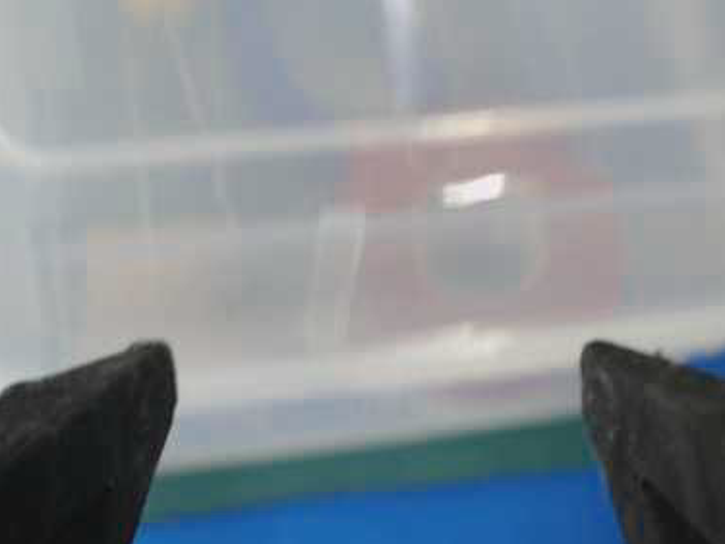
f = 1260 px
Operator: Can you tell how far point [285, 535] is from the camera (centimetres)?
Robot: Around 32 centimeters.
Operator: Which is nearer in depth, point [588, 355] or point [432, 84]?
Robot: Point [588, 355].
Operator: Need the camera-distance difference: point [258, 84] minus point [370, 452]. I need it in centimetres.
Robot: Around 5 centimeters.
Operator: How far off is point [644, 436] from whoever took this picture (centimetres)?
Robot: Around 13 centimeters.
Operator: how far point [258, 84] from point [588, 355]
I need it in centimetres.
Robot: Around 24 centimeters.
